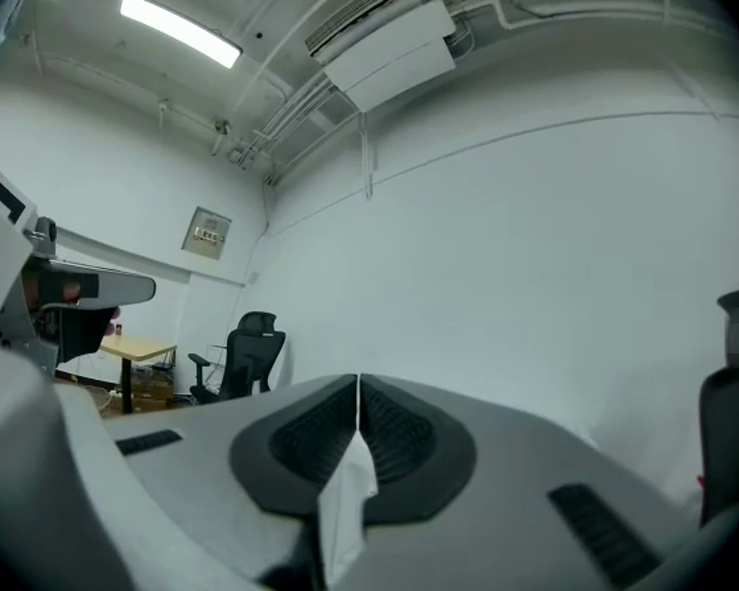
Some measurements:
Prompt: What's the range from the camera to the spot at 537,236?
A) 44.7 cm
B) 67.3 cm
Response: B) 67.3 cm

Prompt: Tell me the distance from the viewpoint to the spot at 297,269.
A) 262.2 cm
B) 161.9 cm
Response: B) 161.9 cm

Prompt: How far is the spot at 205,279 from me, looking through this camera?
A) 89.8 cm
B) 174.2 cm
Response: B) 174.2 cm

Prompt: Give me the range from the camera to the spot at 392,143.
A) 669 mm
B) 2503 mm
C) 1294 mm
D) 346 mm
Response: C) 1294 mm

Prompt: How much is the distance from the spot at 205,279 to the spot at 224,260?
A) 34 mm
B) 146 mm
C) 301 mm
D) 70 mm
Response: C) 301 mm

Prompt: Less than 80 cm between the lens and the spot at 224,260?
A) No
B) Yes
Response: A) No

